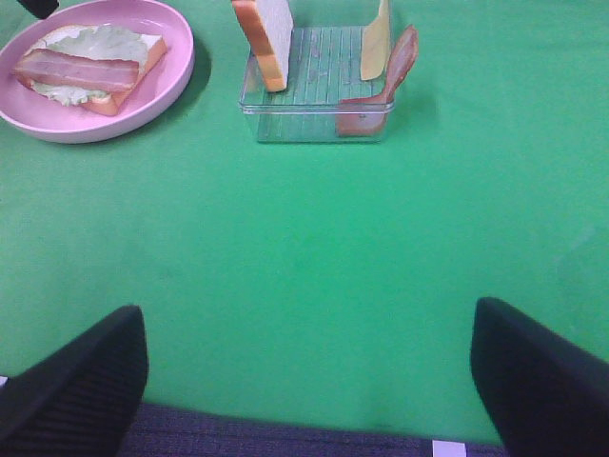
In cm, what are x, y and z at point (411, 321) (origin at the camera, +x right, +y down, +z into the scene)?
(7.4, 7.6, 33.3)

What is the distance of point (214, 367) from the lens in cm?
32.7

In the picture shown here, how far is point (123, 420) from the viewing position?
4.14 inches

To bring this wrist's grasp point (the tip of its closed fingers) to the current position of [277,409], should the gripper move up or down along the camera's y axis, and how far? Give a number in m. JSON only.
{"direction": "down", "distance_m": 0.096}

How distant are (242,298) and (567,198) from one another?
0.265 m

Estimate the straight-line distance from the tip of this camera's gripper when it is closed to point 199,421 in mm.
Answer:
222

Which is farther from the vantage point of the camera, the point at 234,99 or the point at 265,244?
the point at 234,99

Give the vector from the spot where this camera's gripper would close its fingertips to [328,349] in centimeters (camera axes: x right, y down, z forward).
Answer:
(1.6, 6.3, 20.7)

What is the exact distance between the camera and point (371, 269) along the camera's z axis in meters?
0.357

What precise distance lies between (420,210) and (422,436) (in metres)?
0.166

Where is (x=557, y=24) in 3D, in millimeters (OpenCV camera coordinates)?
(260, -193, 495)

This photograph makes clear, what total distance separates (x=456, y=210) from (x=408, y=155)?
0.067 meters

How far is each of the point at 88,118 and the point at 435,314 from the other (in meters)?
0.368

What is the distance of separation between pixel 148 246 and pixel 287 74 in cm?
22.2

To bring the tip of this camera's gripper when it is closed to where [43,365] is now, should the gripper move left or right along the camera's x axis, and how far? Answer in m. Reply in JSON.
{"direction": "left", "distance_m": 0.048}

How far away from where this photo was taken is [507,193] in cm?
38.4

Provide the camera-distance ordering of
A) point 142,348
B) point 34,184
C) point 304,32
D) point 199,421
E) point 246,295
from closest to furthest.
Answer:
1. point 142,348
2. point 199,421
3. point 246,295
4. point 34,184
5. point 304,32

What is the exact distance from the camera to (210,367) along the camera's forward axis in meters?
0.328

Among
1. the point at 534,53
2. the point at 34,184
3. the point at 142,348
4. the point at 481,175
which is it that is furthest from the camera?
the point at 534,53

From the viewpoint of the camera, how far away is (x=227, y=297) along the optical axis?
0.355 meters

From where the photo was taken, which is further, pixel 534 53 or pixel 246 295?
pixel 534 53

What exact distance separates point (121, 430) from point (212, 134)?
14.49 inches

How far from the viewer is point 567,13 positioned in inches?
19.82

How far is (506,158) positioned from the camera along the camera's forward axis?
1.327 feet

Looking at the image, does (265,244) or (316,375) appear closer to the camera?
(316,375)

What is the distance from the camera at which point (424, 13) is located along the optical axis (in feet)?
1.715

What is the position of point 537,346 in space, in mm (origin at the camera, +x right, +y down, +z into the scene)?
(45, 26, 93)
